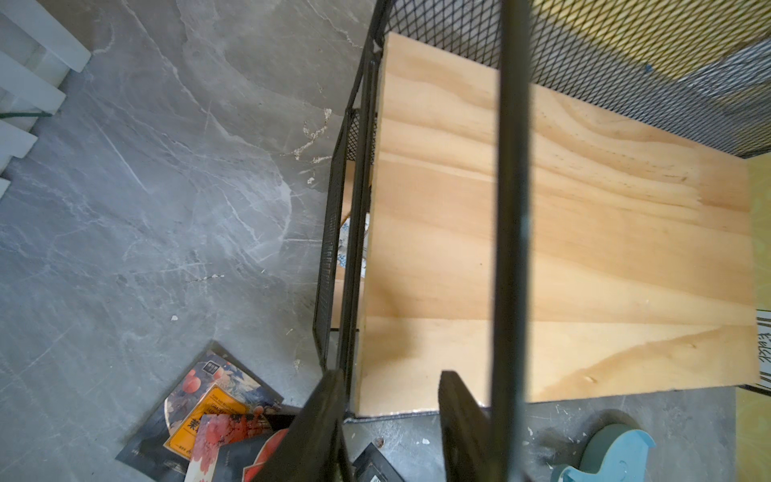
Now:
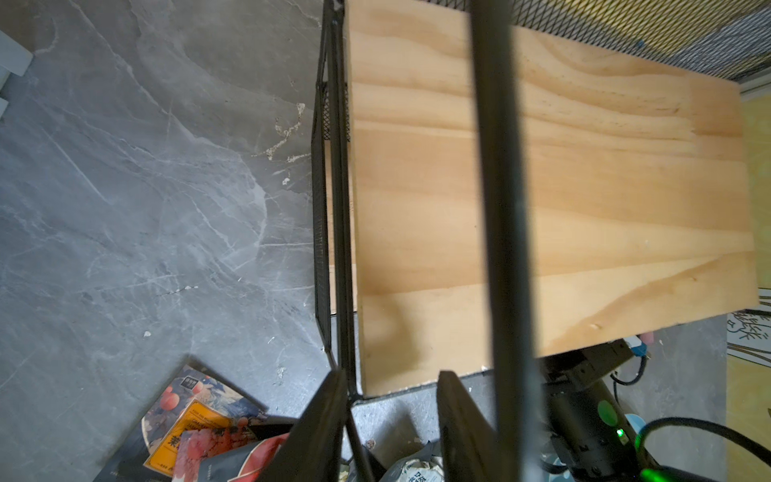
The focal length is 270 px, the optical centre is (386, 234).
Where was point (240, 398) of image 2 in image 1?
[257, 386]
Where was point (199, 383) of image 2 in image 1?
[220, 369]
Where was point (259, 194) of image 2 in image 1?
[285, 191]
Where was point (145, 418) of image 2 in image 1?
[167, 400]
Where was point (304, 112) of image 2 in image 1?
[331, 117]
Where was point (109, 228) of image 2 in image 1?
[146, 216]
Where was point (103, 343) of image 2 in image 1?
[133, 324]
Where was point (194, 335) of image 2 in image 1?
[218, 322]
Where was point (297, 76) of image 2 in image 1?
[325, 84]
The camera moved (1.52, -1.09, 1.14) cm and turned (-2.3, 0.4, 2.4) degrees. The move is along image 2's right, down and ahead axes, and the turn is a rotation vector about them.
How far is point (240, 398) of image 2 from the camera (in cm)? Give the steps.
Same point in image 1: (257, 386)
Lens distortion: small, but non-square pixels can throw off triangulation
Estimated depth: about 23.4 cm
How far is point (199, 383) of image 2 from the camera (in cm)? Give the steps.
Same point in image 1: (220, 369)
Lens distortion: small, but non-square pixels can throw off triangulation
Estimated depth: about 22.4 cm
